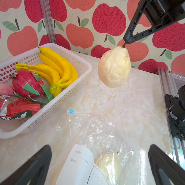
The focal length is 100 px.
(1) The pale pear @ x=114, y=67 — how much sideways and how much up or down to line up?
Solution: Right: 2.4 centimetres, then up: 3.7 centimetres.
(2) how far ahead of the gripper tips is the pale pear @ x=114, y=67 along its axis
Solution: Approx. 12.7 centimetres.
